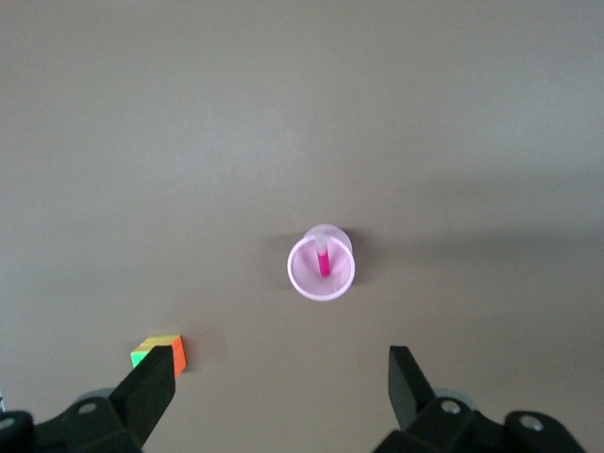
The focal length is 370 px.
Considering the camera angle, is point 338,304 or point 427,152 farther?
point 338,304

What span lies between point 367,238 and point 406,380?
0.46 metres

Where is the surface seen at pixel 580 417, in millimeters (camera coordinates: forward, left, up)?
(575, -437, -296)

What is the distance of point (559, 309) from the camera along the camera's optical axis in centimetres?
55.3

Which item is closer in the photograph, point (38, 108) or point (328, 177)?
point (328, 177)

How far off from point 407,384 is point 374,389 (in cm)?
54.4

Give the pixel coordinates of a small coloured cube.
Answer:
[177, 355]

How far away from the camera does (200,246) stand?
0.61 m

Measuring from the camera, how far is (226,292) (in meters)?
0.62

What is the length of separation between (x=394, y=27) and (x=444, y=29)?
7.1 centimetres

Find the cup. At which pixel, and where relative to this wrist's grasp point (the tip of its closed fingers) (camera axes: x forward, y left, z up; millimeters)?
[304, 278], offset (379, -10, -9)

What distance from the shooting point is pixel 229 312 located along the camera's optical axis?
0.62 meters

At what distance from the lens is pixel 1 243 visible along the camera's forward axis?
0.66 metres

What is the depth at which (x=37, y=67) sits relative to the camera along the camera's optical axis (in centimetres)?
59.5

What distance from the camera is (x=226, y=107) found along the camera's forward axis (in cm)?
56.8

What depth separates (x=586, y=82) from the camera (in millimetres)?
499

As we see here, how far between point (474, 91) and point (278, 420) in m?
0.62

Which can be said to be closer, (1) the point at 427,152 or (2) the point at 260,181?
(1) the point at 427,152

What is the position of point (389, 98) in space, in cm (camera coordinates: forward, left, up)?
(53.6, -12.4, 19.4)
